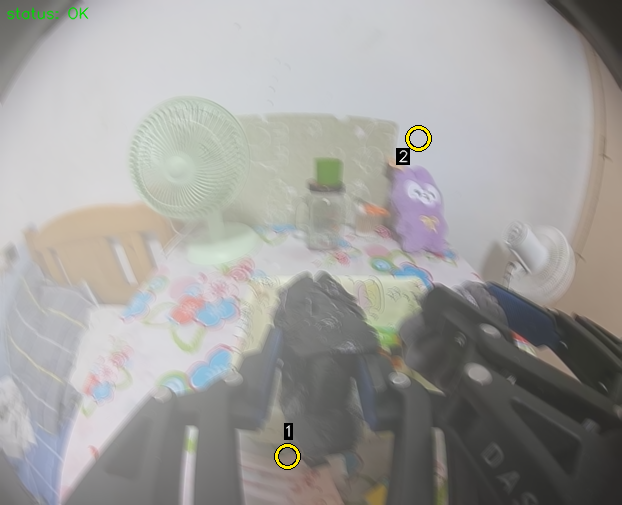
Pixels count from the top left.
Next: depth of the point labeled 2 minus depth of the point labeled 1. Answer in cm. 31.5 cm.
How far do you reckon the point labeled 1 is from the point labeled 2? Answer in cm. 67.2 cm.
